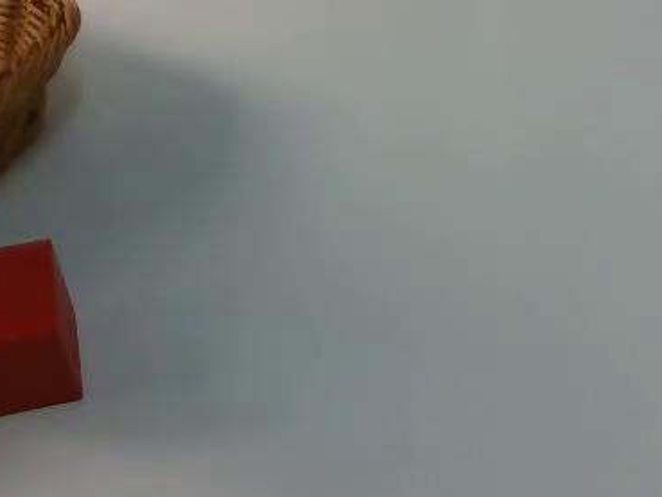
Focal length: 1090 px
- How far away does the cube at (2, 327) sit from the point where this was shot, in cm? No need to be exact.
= 42
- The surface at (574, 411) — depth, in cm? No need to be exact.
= 44
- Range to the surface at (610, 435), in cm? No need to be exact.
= 44
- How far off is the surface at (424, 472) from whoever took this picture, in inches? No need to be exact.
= 17
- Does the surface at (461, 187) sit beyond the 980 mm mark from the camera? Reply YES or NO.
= NO.
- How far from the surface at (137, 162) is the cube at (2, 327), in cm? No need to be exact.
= 15
